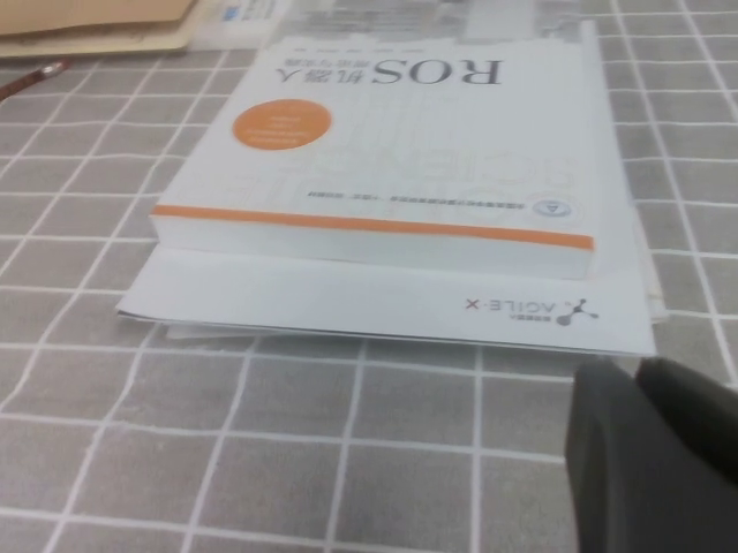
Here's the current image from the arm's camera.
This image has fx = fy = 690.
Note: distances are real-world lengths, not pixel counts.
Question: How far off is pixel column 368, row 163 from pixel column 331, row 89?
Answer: 3 in

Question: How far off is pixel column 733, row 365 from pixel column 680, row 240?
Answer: 3 in

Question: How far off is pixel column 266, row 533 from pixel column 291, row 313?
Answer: 3 in

